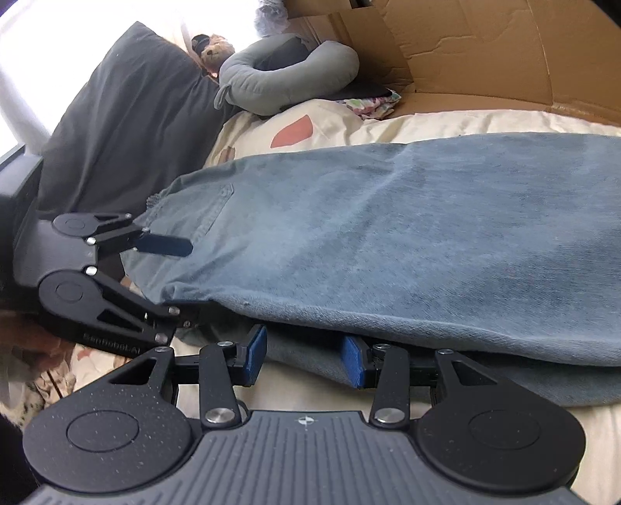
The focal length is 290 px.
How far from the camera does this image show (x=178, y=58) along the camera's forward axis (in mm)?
507

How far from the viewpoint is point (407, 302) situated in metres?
0.18

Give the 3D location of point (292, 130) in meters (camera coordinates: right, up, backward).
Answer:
(-0.026, 0.218, -0.441)

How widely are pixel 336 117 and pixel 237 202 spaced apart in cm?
20.8

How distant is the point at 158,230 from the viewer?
0.43 metres

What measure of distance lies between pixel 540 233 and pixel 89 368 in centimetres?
64.9

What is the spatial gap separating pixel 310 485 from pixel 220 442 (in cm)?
2.0

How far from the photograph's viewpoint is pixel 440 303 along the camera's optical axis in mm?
169

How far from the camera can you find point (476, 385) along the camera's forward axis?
6.7cm

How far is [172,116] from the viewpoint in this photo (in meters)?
0.52

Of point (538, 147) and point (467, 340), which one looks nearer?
point (467, 340)

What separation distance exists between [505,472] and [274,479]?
0.04m

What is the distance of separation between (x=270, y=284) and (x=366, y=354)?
0.18 metres

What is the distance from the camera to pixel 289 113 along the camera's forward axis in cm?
46.4

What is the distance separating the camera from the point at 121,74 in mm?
445

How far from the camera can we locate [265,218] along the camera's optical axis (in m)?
0.35

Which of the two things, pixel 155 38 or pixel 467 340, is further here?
pixel 155 38

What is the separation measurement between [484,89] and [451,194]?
0.33 meters

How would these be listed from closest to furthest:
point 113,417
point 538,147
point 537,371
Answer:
point 113,417 → point 537,371 → point 538,147

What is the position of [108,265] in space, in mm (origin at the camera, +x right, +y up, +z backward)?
(-439, -3, -524)

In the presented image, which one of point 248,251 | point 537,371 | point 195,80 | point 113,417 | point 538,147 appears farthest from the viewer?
point 195,80

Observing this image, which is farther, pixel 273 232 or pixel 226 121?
pixel 226 121

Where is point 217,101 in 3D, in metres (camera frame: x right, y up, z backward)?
(-0.180, 0.319, -0.487)
